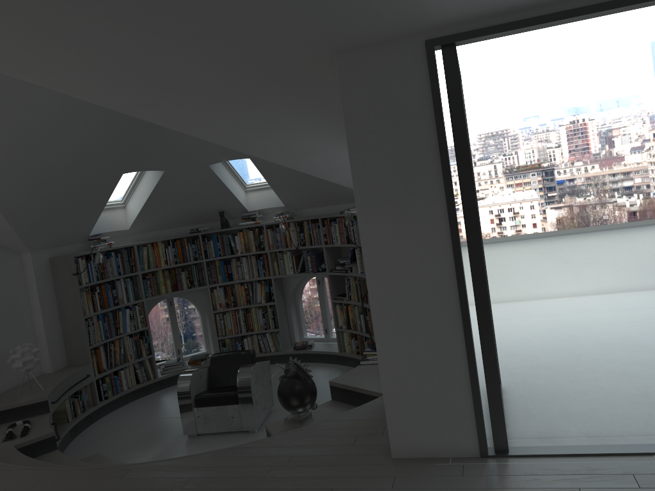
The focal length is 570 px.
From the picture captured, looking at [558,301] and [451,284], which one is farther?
[558,301]

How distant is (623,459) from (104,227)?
21.5 ft

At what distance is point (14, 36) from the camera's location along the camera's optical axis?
309 centimetres

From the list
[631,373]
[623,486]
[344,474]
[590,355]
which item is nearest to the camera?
[623,486]

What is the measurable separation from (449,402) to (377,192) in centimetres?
130

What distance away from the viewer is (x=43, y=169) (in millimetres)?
5393

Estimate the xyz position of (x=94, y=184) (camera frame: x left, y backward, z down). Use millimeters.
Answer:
(2628, -6409, -498)

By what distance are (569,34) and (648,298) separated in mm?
13976

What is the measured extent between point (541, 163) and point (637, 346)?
48.9ft

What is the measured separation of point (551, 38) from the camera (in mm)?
18029

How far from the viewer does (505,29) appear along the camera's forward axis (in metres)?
3.03

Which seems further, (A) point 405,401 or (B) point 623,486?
(A) point 405,401

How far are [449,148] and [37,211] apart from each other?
16024 millimetres

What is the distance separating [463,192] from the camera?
3208 millimetres

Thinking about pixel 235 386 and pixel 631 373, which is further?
pixel 235 386

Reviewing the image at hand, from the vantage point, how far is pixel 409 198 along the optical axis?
326cm

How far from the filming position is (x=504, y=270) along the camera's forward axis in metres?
6.96

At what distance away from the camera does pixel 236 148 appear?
4385 mm

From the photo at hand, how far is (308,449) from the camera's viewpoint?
372 centimetres

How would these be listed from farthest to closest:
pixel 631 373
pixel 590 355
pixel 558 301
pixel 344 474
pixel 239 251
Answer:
pixel 239 251 → pixel 558 301 → pixel 590 355 → pixel 631 373 → pixel 344 474

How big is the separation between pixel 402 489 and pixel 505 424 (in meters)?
0.71

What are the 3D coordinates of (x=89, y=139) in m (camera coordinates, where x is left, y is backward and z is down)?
(2.32, -5.52, -0.87)

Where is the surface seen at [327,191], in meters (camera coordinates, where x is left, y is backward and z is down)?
(0.00, -7.48, -0.49)
